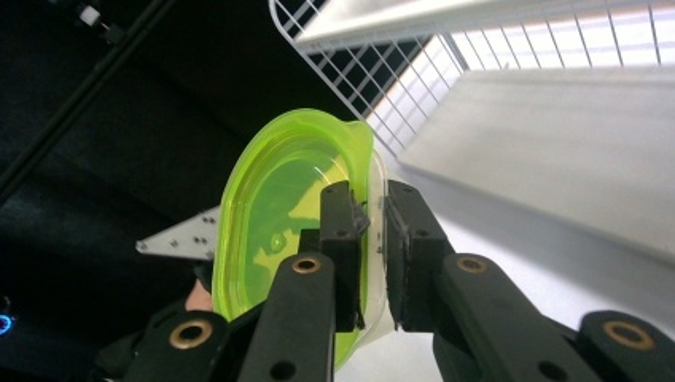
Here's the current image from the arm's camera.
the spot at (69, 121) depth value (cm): 94.4
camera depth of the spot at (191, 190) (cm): 120.8
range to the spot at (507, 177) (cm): 31.4
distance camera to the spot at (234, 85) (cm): 118.3
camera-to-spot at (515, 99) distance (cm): 36.1
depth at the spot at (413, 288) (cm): 7.8
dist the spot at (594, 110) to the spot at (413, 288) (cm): 30.8
